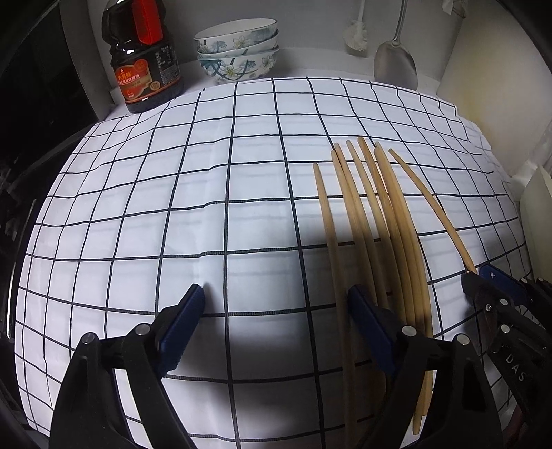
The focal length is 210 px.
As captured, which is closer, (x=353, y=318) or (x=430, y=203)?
(x=353, y=318)

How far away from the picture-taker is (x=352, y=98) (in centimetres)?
22.3

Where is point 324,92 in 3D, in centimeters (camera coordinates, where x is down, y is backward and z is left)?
(-17.5, -22.2, -6.1)

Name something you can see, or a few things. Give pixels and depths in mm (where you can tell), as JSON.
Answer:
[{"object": "white brush", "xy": [355, 35]}, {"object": "hanging metal spatula", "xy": [394, 66], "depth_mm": 222}, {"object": "red cap", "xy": [148, 22]}]

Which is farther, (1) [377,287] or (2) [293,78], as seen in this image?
(2) [293,78]

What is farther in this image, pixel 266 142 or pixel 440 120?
pixel 440 120

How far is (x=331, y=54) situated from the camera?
11.07 inches

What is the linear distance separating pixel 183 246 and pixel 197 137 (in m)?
0.12

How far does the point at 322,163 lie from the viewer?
17.3 centimetres

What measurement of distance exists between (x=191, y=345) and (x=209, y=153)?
157 millimetres

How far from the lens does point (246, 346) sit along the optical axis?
0.10 m

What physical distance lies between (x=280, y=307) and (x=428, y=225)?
0.14 metres

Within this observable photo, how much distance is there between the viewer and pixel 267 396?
3.51 inches

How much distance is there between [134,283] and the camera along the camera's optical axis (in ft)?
0.39

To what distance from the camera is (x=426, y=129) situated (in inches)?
8.58

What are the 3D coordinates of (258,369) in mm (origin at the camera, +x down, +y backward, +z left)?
(75, -97, 9)

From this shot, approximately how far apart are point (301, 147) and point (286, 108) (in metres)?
0.07

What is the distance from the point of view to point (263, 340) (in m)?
0.11
